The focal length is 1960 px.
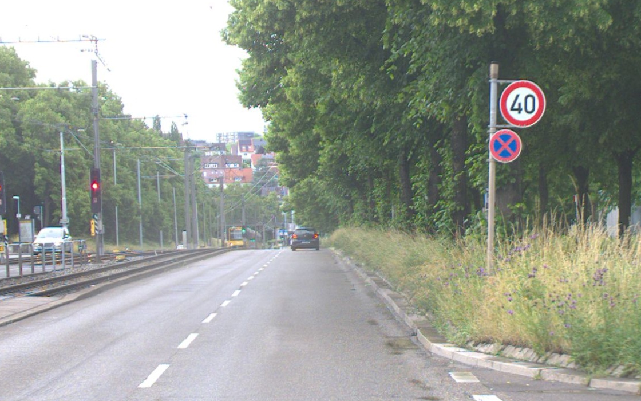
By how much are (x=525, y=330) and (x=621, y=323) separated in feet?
7.95

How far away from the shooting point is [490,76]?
98.0 ft

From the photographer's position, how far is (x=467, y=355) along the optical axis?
22533 mm

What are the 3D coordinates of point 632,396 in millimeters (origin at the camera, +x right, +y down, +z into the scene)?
(2814, 1757, 17669)

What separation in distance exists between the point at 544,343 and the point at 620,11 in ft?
30.4

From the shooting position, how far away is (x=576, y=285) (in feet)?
72.1

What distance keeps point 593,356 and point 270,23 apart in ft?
69.0

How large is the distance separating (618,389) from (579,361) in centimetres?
165

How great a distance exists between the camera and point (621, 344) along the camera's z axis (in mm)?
19200

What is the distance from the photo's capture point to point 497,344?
22.7 m

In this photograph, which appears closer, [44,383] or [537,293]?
[44,383]

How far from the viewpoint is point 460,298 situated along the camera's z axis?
27804 mm

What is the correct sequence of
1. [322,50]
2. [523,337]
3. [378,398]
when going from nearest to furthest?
1. [378,398]
2. [523,337]
3. [322,50]

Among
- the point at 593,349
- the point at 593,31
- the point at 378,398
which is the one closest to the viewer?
the point at 378,398

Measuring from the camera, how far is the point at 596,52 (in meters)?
33.8

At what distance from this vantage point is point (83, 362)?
872 inches

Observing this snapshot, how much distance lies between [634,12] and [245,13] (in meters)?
11.4

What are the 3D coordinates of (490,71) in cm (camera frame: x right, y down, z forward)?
(269, -203, 3107)

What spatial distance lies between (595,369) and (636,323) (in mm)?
847

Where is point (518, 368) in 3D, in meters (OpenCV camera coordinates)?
(2.08, 1.76, 20.62)

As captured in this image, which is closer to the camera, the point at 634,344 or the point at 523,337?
the point at 634,344

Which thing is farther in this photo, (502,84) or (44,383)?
(502,84)

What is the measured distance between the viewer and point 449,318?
27792 mm
